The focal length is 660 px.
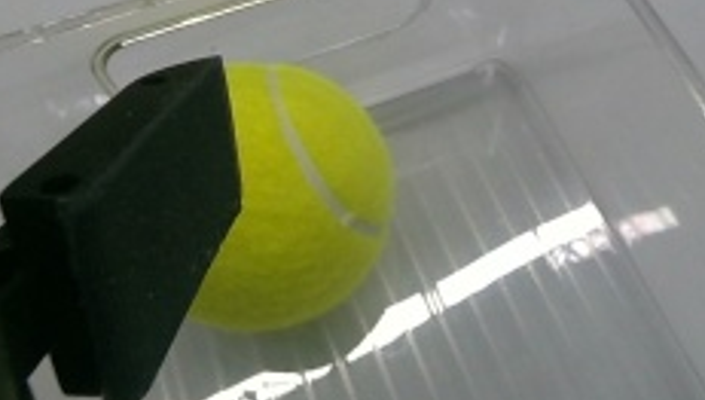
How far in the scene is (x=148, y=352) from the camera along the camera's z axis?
8.3 centimetres

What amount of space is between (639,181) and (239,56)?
0.465 ft

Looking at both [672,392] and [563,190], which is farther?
[563,190]

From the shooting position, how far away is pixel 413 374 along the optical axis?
0.613 ft

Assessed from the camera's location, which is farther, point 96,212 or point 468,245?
point 468,245

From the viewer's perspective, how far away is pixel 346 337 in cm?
19.3

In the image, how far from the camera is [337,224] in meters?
0.157

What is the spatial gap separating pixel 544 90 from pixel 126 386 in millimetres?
179

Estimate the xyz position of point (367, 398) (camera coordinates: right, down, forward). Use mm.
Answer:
(5, 54, 185)

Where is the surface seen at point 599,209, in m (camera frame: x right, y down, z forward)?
(0.079, 0.003, 0.202)

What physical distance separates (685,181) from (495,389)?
0.303 feet

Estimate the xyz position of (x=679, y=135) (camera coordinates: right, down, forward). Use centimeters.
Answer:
(11.1, -2.1, 21.1)

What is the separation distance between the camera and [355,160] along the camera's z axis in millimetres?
159

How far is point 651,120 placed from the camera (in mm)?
214

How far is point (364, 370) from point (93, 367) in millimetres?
119

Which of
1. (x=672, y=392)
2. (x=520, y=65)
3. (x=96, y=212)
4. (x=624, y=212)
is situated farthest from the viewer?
(x=520, y=65)

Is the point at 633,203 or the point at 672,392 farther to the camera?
the point at 633,203

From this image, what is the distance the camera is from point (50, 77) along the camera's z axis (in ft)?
0.778

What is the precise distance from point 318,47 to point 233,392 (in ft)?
0.380

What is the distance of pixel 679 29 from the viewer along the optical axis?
0.749 feet

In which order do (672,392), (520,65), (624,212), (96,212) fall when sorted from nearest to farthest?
(96,212)
(672,392)
(624,212)
(520,65)

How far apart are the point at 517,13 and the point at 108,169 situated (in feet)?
0.633

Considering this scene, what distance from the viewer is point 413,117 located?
0.220 m
